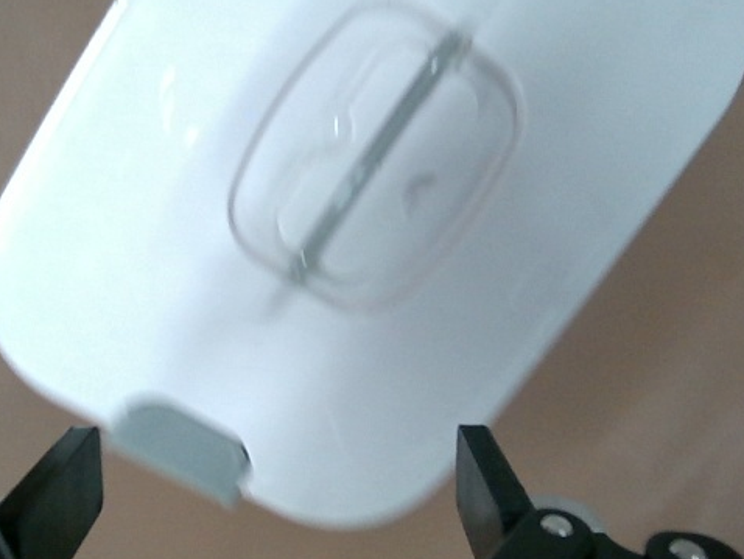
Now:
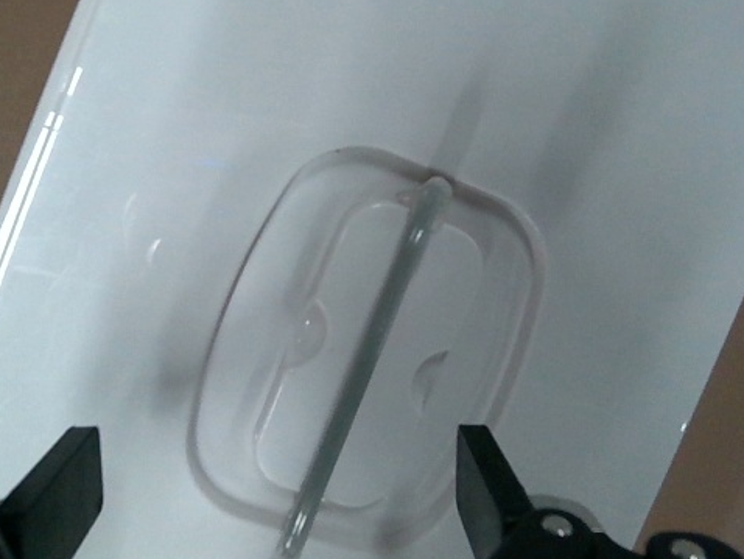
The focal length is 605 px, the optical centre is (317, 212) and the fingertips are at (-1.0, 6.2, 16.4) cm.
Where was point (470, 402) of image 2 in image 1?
[443, 221]
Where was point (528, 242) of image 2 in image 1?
[516, 104]
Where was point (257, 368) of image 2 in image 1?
[291, 154]
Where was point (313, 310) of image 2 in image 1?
[343, 118]
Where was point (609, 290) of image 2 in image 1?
[567, 158]
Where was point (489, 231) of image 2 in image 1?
[488, 88]
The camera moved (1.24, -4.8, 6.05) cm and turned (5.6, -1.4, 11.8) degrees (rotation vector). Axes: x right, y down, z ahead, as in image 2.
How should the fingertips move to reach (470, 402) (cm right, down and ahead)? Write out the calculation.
Match in image 1: (443, 221)
Lens distortion: small
With the camera's turn undone = (443, 221) rotated by (-5.6, 1.4, -11.8) degrees = (464, 252)
Disparity in y = 252 - 402 = -150 px
Pixels from centre = 252 - 212 = 40 px
Depth = (focal length * move down - pixels from centre * move ahead) / disparity = (605 * (-4.8) - 40 * 6.05) / (-150) = (-2904 - 242) / (-150) = -3146 / (-150) = 21.0 cm
Right of the camera = (x - centre x) * depth / focal length = (470 - 317) * 21.0 / 605 = 5.3 cm
Down from the camera = (y - centre y) * depth / focal length = (402 - 212) * 21.0 / 605 = 6.6 cm
From the fingertips = (right, down, depth) - fingertips = (5.3, 6.6, 21.0) - (-1.0, 6.2, 16.4) = (6.3, 0.4, 4.6) cm
Between the fingers? no
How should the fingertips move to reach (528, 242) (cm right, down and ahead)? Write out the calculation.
Match in image 1: (516, 104)
Lens distortion: small
With the camera's turn undone = (516, 104) rotated by (-5.6, 1.4, -11.8) degrees = (509, 124)
Disparity in y = 124 - 242 = -118 px
Pixels from centre = 124 - 212 = -88 px
Depth = (focal length * move down - pixels from centre * move ahead) / disparity = (605 * (-4.8) - (-88) * 6.05) / (-118) = (-2904 - (-532.4)) / (-118) = -2371.6 / (-118) = 20.1 cm
Right of the camera = (x - centre x) * depth / focal length = (528 - 317) * 20.1 / 605 = 7.0 cm
Down from the camera = (y - centre y) * depth / focal length = (242 - 212) * 20.1 / 605 = 1.0 cm
From the fingertips = (right, down, depth) - fingertips = (7.0, 1.0, 20.1) - (-1.0, 6.2, 16.4) = (8.0, -5.2, 3.7) cm
Between the fingers? no
